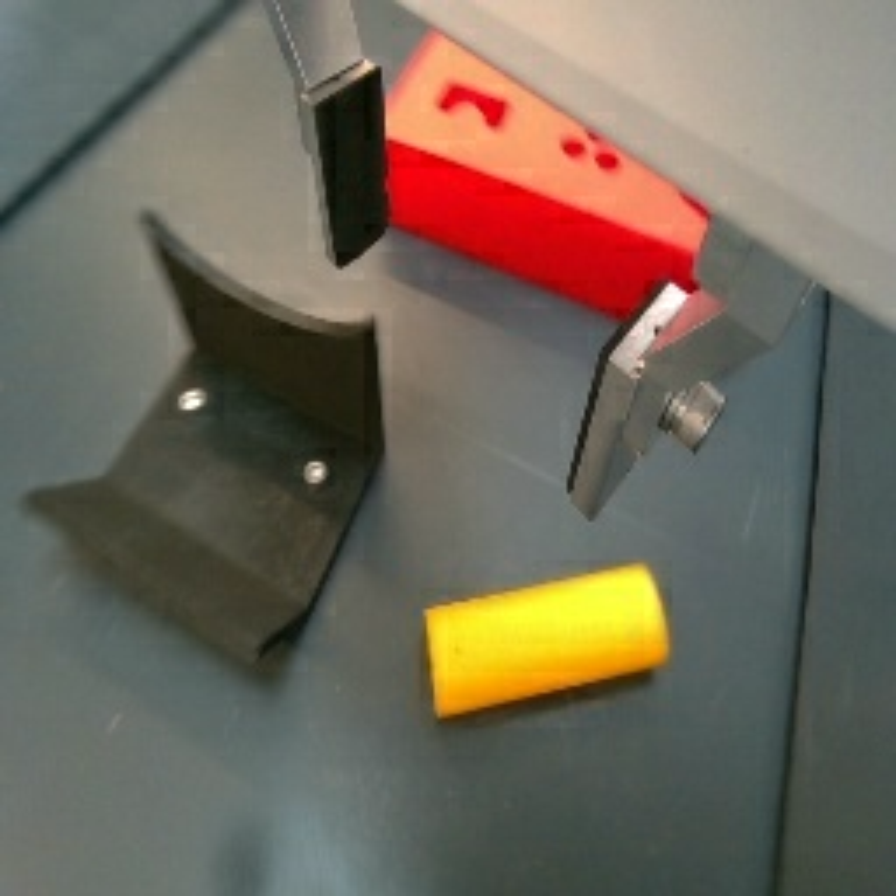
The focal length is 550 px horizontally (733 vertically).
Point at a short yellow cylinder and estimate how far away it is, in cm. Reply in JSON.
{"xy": [582, 631], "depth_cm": 22.6}
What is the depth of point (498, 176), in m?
0.305
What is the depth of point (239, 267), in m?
0.341
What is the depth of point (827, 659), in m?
0.232
